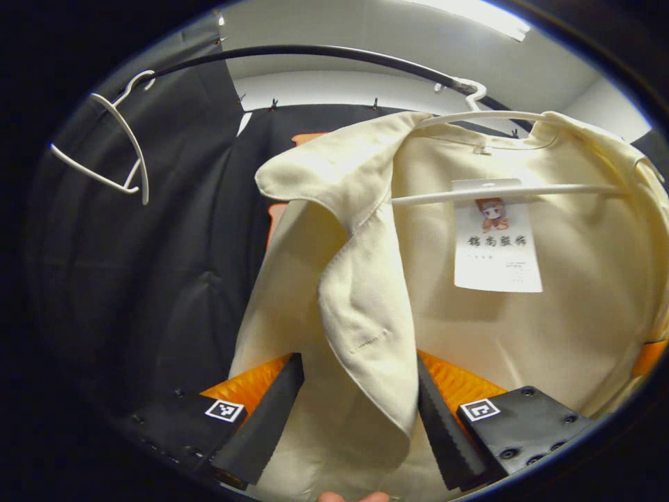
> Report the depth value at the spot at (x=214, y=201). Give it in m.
Depth: 0.857 metres.
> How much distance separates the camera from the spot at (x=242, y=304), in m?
Estimated at 0.786 metres.
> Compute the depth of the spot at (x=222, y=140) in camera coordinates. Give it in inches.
Roughly 34.2 inches from the viewpoint.
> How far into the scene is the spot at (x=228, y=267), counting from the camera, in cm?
Around 80.9 centimetres.
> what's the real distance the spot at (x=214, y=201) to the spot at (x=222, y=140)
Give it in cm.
Best guess: 36.5 centimetres.
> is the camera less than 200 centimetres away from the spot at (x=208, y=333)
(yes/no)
yes
